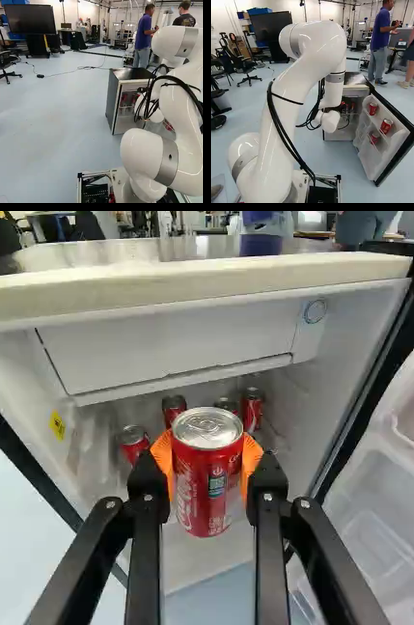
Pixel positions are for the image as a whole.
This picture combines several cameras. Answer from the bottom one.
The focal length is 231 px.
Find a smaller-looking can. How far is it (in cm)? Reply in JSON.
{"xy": [134, 442], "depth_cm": 43.9}
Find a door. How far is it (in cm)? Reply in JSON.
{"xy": [384, 500], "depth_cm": 29.3}
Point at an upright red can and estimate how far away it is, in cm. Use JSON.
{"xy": [210, 485], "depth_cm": 17.6}
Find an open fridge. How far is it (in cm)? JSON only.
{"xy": [157, 278], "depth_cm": 17.2}
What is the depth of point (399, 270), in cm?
23.8
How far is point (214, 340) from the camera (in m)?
0.314
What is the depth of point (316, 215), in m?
2.312
